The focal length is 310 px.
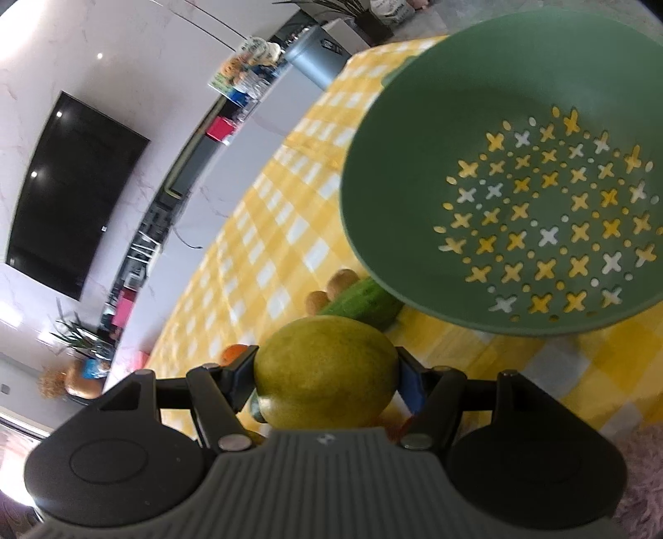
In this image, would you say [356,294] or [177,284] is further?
[177,284]

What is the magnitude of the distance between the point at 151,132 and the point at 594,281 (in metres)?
1.93

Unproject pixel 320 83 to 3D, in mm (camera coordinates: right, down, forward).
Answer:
(-33, -968, 1321)

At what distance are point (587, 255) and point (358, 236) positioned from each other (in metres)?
0.12

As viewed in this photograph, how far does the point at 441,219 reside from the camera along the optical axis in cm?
19.1

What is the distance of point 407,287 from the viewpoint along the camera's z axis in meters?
0.12

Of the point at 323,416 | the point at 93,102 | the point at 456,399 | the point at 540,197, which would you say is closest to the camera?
the point at 456,399

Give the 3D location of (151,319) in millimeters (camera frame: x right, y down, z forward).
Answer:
(-1122, 255, 1759)

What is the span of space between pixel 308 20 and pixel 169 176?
1290mm

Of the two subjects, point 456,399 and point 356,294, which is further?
point 356,294

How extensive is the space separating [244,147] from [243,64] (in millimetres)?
517

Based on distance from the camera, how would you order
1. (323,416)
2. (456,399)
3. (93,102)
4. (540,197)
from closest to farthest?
(456,399) < (323,416) < (540,197) < (93,102)

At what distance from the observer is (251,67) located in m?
1.40

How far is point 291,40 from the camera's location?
1.41 meters

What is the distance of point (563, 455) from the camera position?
4.3cm

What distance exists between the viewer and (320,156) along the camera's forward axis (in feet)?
1.22

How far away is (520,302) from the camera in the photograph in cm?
14.1

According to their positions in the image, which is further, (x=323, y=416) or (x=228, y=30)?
(x=228, y=30)

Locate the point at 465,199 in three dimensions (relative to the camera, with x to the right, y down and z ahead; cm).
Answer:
(9.4, -5.4, 19.2)

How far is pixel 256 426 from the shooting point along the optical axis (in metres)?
0.25

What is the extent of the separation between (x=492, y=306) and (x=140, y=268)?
82.51 inches

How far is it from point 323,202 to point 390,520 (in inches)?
12.18

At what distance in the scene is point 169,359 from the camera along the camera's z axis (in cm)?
50.0
